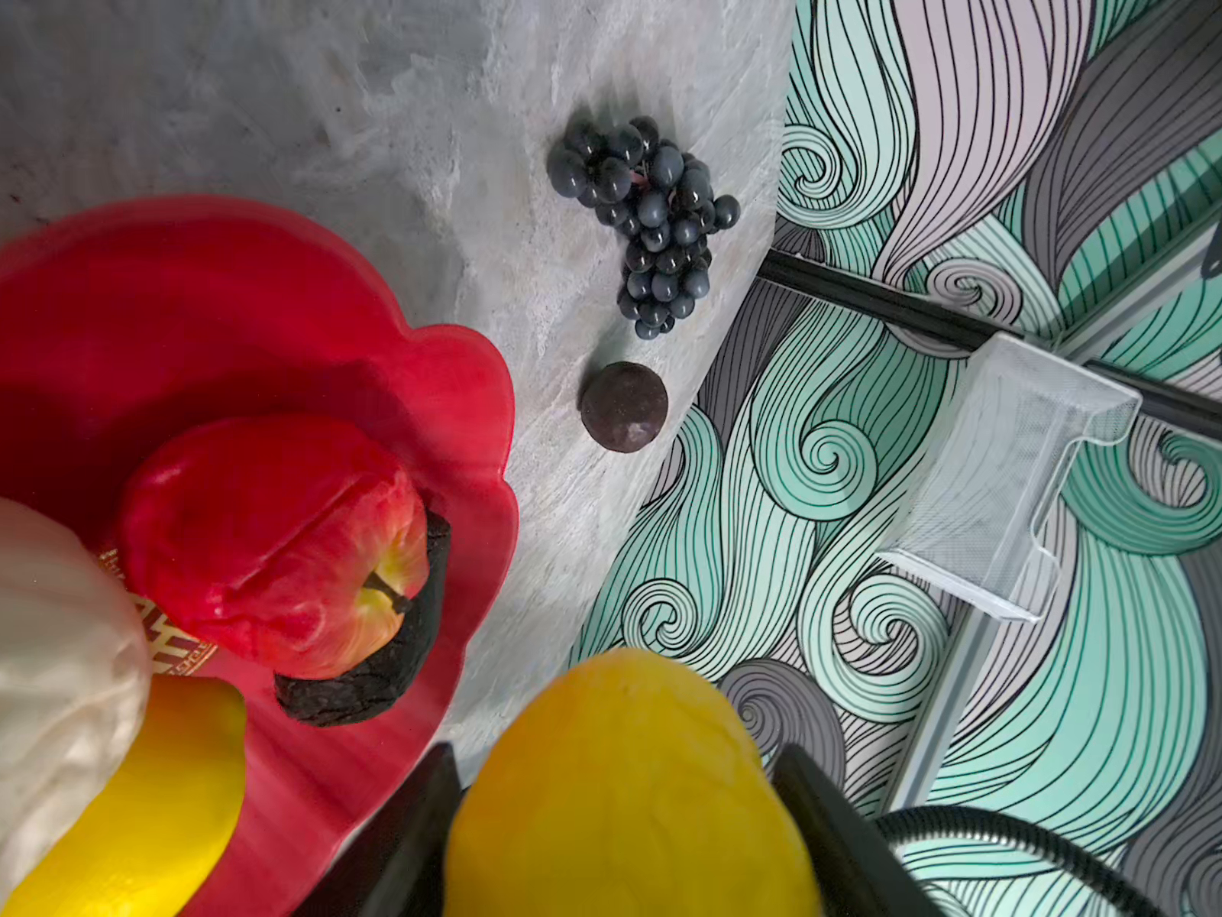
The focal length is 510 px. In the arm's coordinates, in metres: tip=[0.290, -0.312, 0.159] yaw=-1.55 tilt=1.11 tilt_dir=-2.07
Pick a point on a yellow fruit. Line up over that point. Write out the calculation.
Yellow fruit: pixel (132, 861)
Spot straight below the gripper: (242, 519)
Offset right in the image ≈ -0.065 m
Offset up in the image ≈ -0.042 m
Image right, in the arm's axes = (cos(yaw), sin(yaw)) = (cos(-1.55), sin(-1.55)) = (0.021, -1.000)
Image up, in the arm's axes = (-sin(yaw), cos(yaw)) = (1.000, 0.021)
Move = offset right * image right + offset up * image up = -0.065 * (0.021, -1.000) + (-0.042) * (1.000, 0.021) = (-0.043, 0.064) m
Goal = tip + move = (0.290, -0.312) + (-0.043, 0.064) = (0.247, -0.248) m
Distance to move = sqrt((-0.043)^2 + 0.064^2) = 0.077 m
Lined up before moving (within 0.02 m)? 0.077 >= 0.02, so no
